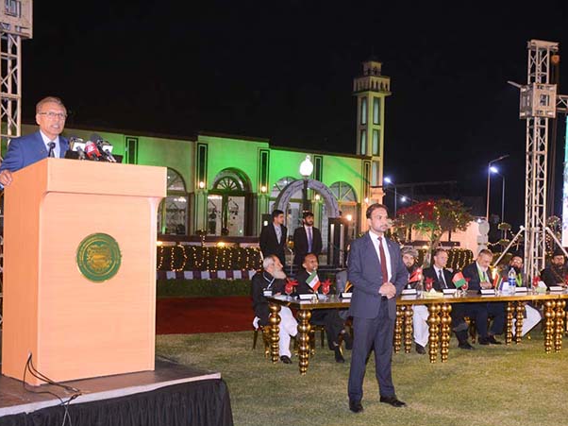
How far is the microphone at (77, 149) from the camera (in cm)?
301.8
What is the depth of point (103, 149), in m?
3.080
